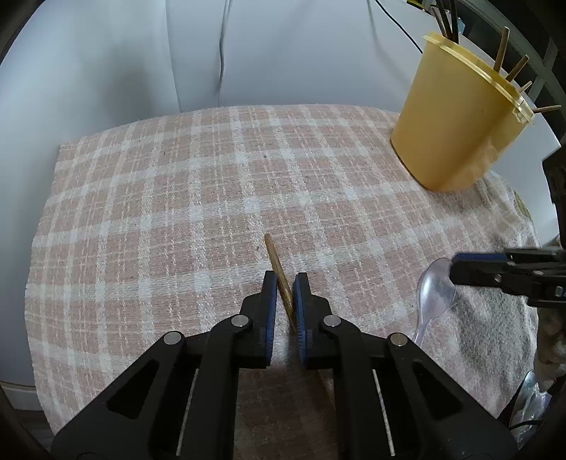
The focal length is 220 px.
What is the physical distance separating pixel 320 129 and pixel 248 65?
230mm

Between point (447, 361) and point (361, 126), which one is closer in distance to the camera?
point (447, 361)

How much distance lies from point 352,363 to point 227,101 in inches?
17.68

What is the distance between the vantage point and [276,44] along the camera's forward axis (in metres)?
0.264

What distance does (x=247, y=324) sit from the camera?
7.5 cm

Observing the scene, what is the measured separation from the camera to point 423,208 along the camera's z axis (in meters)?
0.167

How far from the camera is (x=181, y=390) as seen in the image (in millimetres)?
49

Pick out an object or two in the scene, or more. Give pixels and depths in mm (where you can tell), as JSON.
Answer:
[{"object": "pink checked cloth", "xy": [159, 198], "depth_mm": 143}, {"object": "yellow holder cup", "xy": [456, 120], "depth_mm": 104}, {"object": "clear plastic spoon", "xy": [433, 294]}, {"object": "wooden chopstick", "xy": [278, 269], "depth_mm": 126}]

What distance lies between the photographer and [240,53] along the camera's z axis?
285 millimetres

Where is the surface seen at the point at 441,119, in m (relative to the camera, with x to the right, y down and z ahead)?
(0.115, -0.076, 0.115)

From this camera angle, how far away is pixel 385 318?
0.117 m

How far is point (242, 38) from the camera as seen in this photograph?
25.9 centimetres

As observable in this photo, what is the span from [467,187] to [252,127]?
0.257 metres

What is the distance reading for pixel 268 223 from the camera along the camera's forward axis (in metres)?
0.143

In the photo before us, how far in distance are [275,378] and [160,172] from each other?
169 millimetres

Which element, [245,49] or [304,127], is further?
[245,49]

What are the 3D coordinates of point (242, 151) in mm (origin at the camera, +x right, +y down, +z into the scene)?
(-35, -61, 175)

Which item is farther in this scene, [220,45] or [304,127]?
[220,45]
